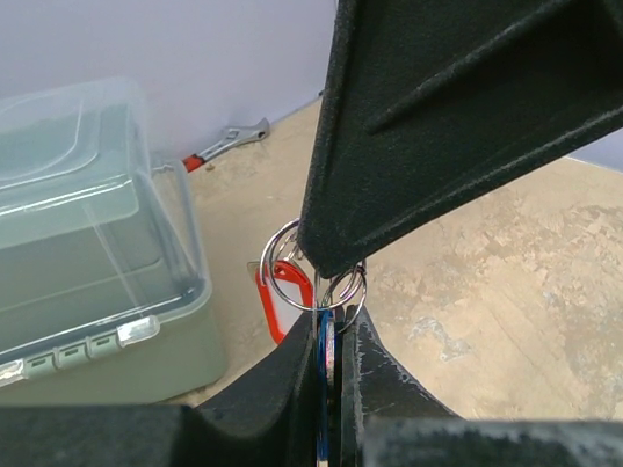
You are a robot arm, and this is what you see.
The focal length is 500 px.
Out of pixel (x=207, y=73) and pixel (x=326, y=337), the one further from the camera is pixel (x=207, y=73).
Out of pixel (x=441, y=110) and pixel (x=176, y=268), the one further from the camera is pixel (x=176, y=268).
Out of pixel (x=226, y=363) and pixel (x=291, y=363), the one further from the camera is pixel (x=226, y=363).
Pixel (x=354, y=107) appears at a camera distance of 10.3 centimeters.
